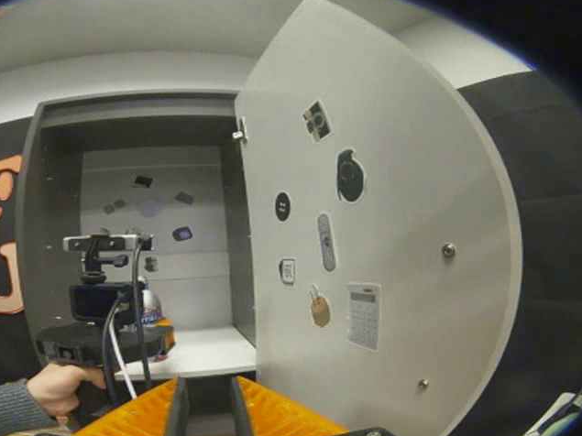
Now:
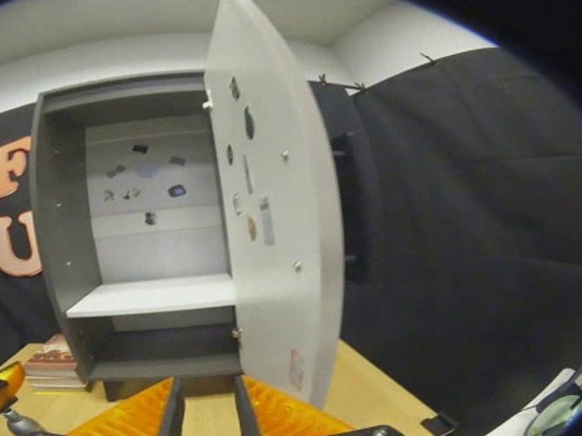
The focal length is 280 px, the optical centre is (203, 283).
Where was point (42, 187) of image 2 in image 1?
[29, 216]
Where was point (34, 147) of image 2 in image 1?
[24, 168]
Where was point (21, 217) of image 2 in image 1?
[3, 248]
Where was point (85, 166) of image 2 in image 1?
[80, 197]
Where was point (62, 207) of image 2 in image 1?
[50, 242]
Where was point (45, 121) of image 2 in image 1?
[40, 138]
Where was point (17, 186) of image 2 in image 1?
[1, 212]
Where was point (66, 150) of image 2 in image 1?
[59, 177]
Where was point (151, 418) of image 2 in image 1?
on the gripper
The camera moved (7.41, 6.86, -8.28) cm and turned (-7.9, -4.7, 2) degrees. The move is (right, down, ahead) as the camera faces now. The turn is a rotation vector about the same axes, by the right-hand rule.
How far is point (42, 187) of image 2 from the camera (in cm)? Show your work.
Same point in image 1: (29, 216)
Lens distortion: too large to triangulate
Depth ≈ 47.8 cm
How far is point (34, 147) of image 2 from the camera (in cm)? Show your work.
Same point in image 1: (24, 168)
Lens distortion: too large to triangulate
Depth ≈ 41.6 cm
